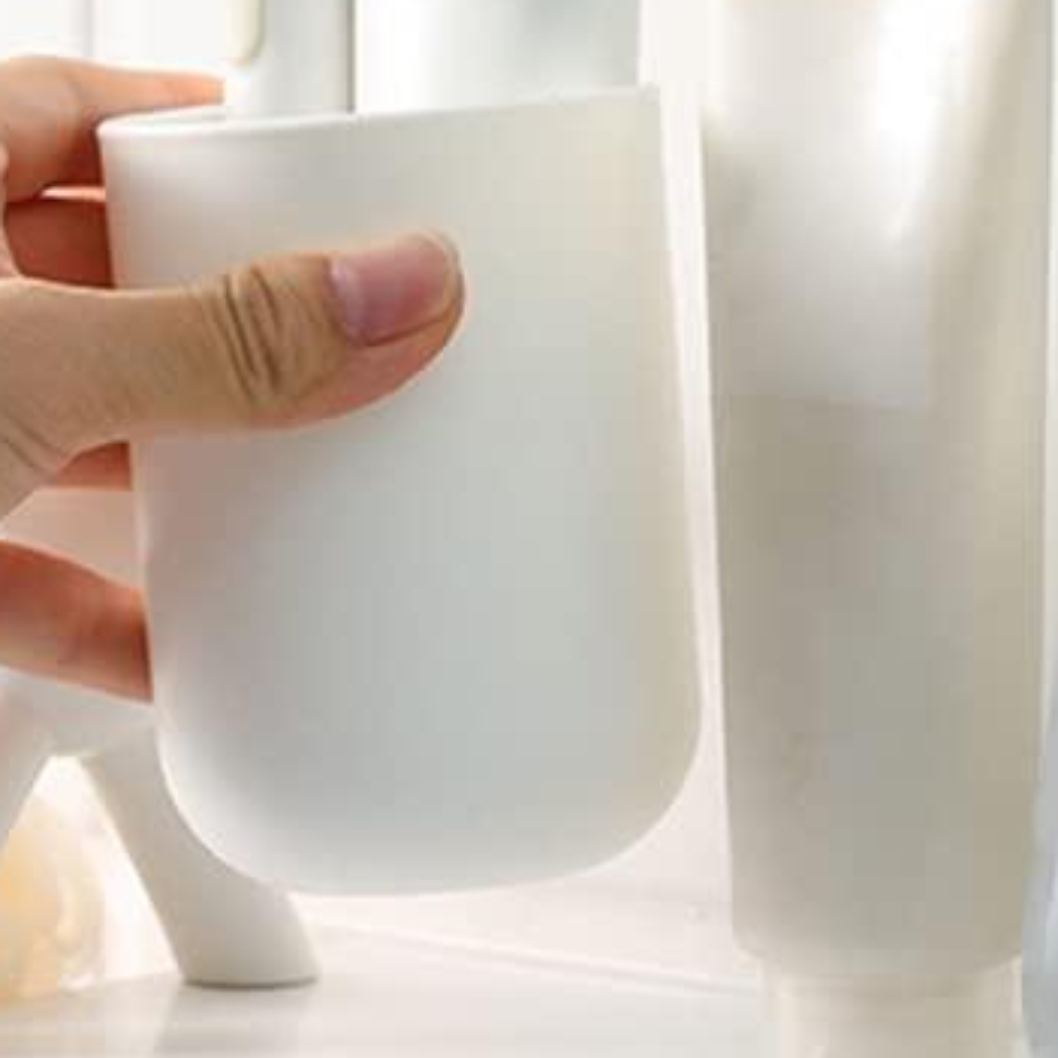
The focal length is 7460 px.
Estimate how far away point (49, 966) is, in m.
1.094
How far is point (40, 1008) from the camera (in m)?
1.084
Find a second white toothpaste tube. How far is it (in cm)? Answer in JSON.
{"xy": [884, 456], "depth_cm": 97.2}
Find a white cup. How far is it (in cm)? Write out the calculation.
Location: (429, 510)
Endpoints: (423, 887), (429, 116)
Span in the image = √((429 - 423)² + (887 - 116)²) = 771 px
Physical span ≈ 10.1 cm
Distance from the camera = focal length · physical span / span in the image = 7460 · 10.1 / 771 = 97.7 cm
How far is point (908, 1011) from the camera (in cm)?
99.0
